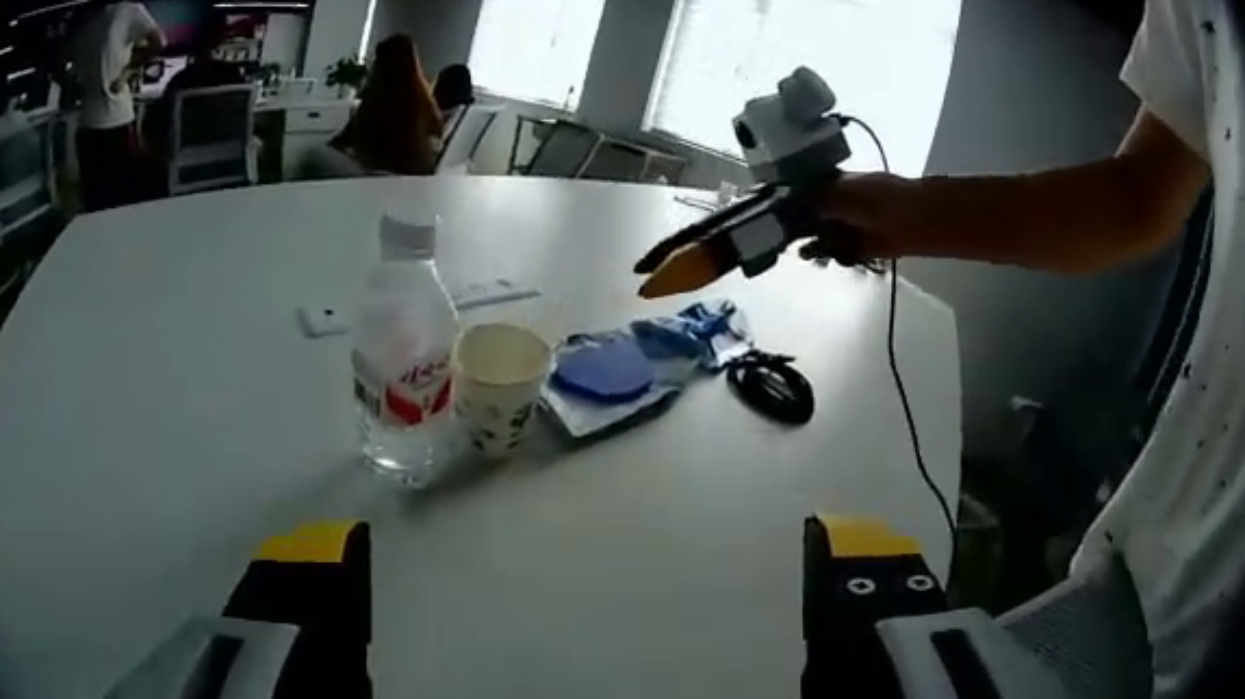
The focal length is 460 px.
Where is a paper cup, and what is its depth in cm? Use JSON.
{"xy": [499, 387], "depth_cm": 28.1}
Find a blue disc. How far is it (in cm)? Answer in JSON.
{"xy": [606, 372], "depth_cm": 44.2}
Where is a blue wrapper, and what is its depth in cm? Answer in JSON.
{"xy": [701, 328], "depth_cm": 54.1}
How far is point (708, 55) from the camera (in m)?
2.433
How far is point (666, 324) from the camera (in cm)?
53.7
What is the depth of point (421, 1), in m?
4.401
